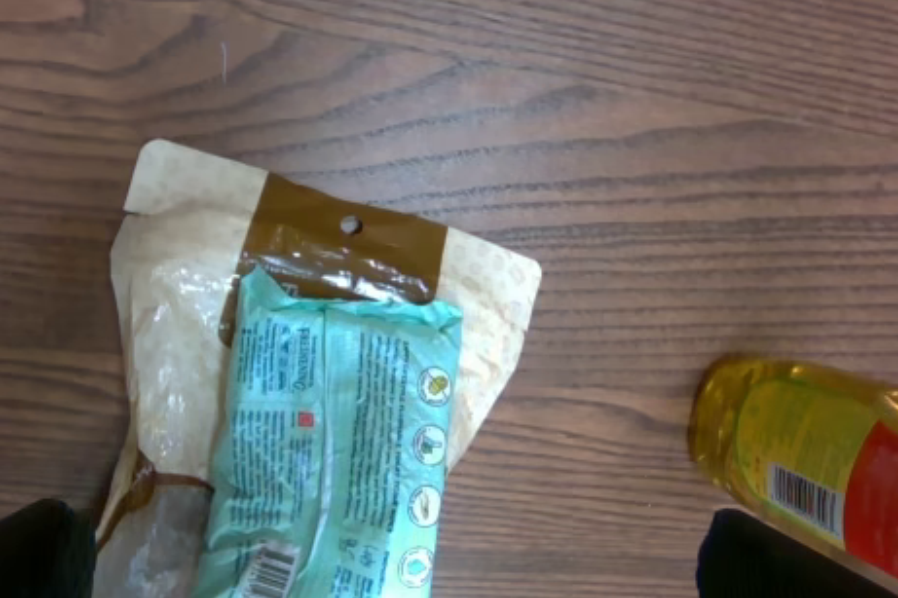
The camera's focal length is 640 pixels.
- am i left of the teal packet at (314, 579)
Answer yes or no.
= no
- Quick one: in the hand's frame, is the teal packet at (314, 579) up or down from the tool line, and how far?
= down: 3.5 in
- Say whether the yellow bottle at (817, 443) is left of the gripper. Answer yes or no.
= no
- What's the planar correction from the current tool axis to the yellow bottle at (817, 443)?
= right: 6.0 in, down: 2.6 in
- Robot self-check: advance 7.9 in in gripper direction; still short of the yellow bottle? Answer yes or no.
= no
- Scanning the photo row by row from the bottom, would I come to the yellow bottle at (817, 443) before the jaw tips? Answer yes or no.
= no
